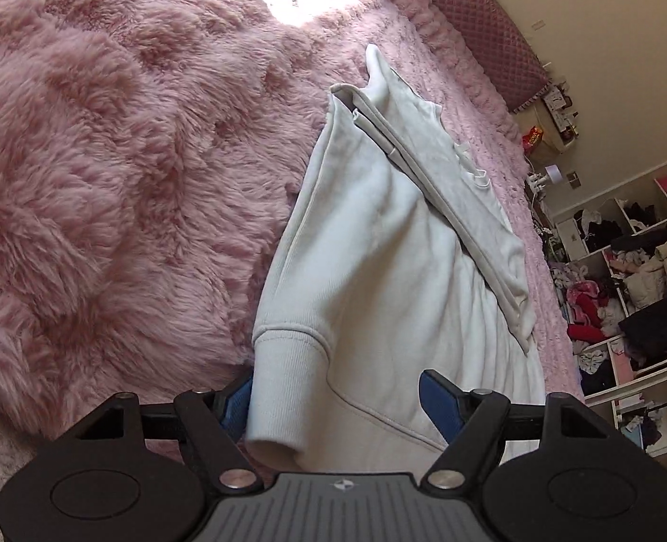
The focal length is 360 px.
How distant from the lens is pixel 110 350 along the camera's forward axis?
108mm

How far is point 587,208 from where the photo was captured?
246.1 cm

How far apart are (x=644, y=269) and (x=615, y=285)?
0.871 feet

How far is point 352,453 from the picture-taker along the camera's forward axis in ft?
0.569

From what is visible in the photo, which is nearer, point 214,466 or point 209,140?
point 214,466

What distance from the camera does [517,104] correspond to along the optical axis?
71.88 inches

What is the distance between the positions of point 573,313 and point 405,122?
229.9cm

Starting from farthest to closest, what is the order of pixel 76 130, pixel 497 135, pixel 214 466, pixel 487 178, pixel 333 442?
pixel 497 135 → pixel 487 178 → pixel 333 442 → pixel 76 130 → pixel 214 466

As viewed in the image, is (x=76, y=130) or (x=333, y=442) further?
(x=333, y=442)

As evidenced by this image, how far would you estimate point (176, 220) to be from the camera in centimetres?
14.8

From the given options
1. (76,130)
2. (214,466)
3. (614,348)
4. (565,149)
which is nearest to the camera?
(214,466)

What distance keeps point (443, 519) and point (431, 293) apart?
0.819ft

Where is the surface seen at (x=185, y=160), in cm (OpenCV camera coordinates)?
(-7.3, -5.5, 16.0)

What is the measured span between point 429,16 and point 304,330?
173.1 centimetres

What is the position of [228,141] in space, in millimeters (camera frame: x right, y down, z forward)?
(-62, -77, 195)

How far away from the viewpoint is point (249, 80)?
214mm

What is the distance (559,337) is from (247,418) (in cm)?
81.5

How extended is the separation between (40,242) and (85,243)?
18 millimetres

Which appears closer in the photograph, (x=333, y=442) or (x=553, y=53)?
(x=333, y=442)

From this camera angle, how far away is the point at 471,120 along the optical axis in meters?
0.972

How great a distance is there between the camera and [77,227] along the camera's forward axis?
0.339ft

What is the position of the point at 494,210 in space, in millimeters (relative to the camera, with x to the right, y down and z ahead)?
(302, -117, 617)

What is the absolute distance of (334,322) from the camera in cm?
16.5
